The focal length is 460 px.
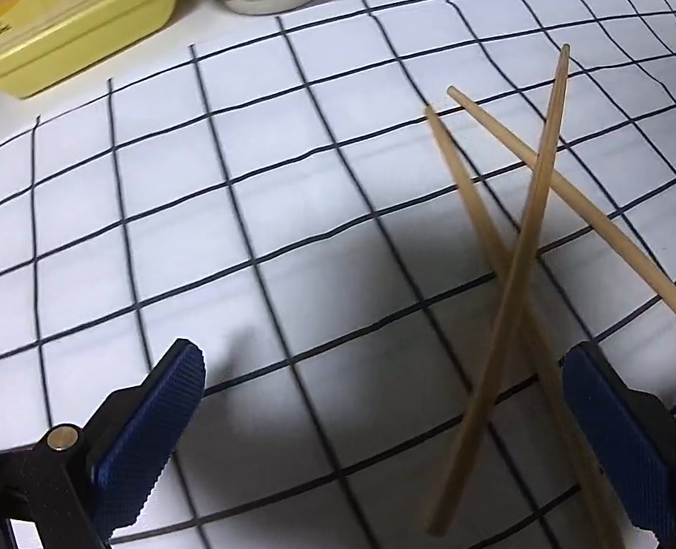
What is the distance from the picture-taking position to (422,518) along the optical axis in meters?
0.12

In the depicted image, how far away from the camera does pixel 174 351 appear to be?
0.351 ft

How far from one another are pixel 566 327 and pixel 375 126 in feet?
0.37

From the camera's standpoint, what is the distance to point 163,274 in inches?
6.36

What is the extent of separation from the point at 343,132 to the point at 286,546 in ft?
0.52

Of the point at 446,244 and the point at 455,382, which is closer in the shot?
the point at 455,382

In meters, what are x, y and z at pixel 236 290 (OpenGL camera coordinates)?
(-0.036, -0.006, -0.157)

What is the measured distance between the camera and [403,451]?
0.13 meters

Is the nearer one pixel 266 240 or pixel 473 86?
pixel 266 240

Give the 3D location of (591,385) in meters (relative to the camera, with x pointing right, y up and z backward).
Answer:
(0.057, -0.028, -0.091)

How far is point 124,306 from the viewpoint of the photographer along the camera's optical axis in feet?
0.51

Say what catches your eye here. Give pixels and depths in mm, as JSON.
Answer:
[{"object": "white cloth", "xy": [252, 182], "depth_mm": 177}]

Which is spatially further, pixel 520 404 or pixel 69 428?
pixel 520 404

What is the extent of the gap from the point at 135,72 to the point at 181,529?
206 mm

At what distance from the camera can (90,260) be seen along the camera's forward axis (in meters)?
0.17

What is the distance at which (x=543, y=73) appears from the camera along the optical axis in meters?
0.20

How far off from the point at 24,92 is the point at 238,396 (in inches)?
9.34

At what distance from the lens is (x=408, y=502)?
0.400 feet
